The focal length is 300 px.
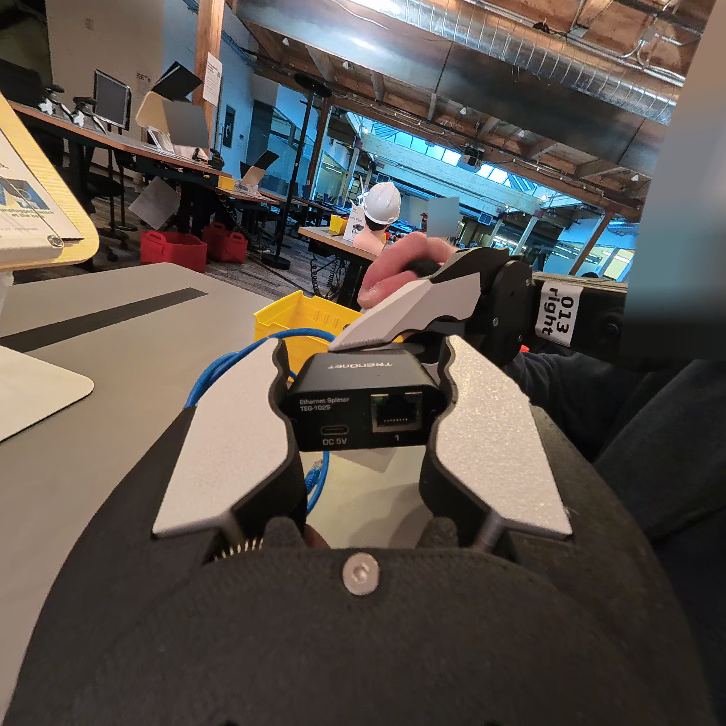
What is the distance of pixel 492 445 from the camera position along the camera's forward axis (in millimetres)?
75

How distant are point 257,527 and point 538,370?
0.42 meters

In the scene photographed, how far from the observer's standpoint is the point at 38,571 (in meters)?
0.23

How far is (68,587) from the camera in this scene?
0.167 feet

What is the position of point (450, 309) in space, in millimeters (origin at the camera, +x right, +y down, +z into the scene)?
(50, -31, 173)

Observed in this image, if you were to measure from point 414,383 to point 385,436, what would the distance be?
0.065 feet

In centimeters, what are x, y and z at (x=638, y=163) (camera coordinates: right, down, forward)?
(316.9, -230.2, 350.9)

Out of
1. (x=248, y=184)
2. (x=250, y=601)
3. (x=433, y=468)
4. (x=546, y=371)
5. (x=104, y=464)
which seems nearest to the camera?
(x=250, y=601)

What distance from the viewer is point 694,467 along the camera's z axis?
0.23 meters

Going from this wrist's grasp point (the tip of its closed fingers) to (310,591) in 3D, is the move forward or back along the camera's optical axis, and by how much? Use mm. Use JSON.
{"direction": "back", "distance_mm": 96}

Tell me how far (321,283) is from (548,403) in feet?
12.15

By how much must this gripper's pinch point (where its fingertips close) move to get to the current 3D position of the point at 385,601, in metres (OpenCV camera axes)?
(0.003, 0.046, -0.097)

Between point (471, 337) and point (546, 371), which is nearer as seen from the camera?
point (471, 337)

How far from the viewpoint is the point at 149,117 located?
206.7 cm

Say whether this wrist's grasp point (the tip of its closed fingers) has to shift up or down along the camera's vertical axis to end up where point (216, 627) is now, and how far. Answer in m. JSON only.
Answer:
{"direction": "down", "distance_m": 0.048}

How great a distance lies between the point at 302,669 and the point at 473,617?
2.5 cm

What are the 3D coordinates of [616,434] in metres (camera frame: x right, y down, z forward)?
(0.276, 0.078, 0.332)

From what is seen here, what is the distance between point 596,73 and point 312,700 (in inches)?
173.67

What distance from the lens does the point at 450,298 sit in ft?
0.56

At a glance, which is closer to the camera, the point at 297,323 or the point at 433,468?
the point at 433,468

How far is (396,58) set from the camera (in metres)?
3.43

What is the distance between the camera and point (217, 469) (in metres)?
0.07

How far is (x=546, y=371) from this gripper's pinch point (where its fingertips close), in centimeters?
35.6

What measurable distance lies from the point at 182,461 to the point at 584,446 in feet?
1.49

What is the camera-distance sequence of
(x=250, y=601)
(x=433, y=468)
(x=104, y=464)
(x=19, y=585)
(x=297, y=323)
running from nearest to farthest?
(x=250, y=601) < (x=433, y=468) < (x=19, y=585) < (x=104, y=464) < (x=297, y=323)

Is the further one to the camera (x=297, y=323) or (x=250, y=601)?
(x=297, y=323)

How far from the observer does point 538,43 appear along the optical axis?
9.066ft
